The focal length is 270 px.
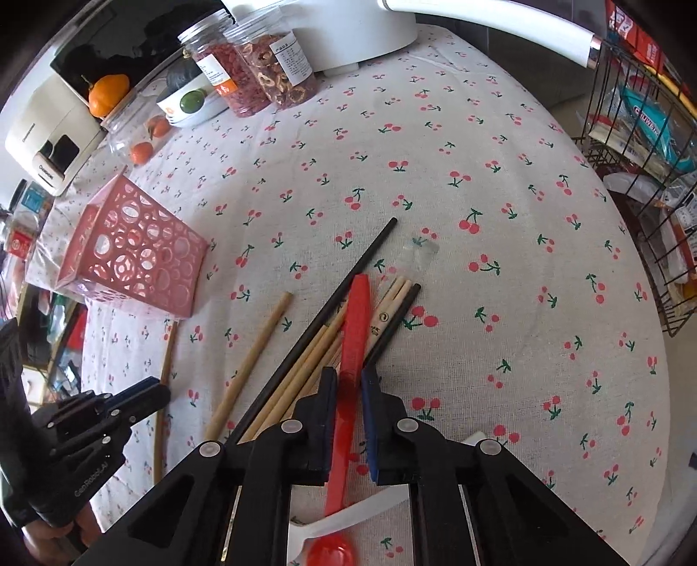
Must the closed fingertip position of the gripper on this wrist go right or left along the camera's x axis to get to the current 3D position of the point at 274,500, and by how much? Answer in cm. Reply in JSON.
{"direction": "left", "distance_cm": 1.9}

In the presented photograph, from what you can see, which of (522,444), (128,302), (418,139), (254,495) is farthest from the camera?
(418,139)

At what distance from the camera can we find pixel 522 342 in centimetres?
11.3

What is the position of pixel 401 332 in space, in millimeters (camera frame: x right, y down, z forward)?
(26, 13, 133)

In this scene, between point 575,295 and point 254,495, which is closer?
point 254,495

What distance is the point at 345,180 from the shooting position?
173 mm

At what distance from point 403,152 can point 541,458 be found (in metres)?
0.208

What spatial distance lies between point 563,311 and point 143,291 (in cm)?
24.7

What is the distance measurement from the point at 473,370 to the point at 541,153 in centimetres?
16.7

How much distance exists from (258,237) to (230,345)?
0.077 metres

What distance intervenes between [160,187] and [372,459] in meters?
0.363

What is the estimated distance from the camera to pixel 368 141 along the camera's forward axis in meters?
0.179

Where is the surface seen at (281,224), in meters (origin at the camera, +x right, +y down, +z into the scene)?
(-0.048, -0.057, 0.177)

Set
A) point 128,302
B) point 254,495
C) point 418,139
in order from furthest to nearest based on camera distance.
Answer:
1. point 418,139
2. point 128,302
3. point 254,495

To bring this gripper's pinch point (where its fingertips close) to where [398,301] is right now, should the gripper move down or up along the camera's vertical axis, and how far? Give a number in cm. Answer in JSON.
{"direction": "up", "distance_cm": 3.9}

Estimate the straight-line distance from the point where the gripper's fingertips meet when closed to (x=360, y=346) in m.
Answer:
0.017

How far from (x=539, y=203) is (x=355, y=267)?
0.413 feet

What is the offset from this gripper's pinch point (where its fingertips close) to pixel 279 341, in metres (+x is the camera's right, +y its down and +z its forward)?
(-0.042, -0.016, 0.021)

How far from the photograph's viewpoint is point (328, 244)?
0.528ft

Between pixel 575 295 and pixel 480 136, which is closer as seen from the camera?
pixel 575 295

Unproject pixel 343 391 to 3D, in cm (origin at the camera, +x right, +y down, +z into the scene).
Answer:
(-0.3, 4.1, 12.6)

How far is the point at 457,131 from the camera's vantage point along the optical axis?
0.162 metres

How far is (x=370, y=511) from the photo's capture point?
0.334 feet

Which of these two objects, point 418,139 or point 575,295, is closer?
point 575,295

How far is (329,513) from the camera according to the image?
108 mm

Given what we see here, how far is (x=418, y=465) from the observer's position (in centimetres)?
6.2

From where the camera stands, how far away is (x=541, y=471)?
0.088m
